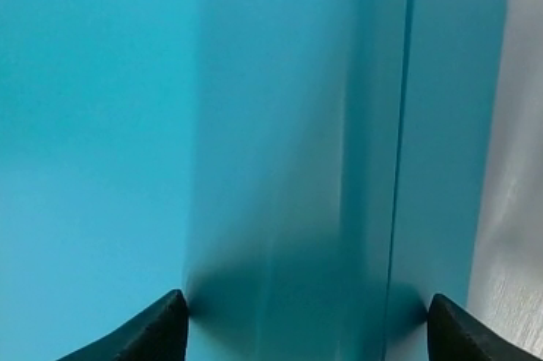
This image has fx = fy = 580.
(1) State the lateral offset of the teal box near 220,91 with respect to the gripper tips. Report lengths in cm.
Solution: left: 1.7 cm
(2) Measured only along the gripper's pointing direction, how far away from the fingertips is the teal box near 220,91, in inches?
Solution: 0.6 in
